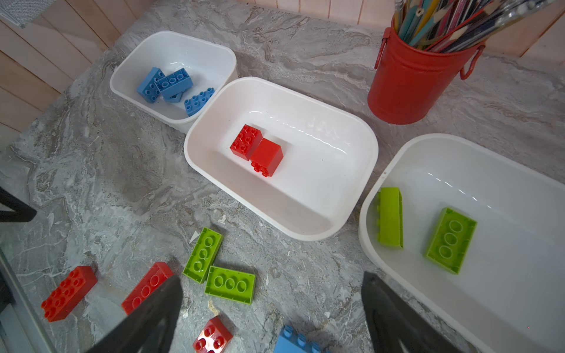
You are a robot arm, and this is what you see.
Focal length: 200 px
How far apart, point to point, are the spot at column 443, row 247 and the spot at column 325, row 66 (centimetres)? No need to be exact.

33 cm

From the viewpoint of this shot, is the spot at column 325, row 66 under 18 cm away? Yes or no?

no

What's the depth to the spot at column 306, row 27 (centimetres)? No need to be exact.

43 cm

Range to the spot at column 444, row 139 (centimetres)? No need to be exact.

22 cm

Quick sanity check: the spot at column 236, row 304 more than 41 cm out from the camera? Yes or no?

no

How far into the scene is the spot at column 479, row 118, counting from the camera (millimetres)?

286 mm

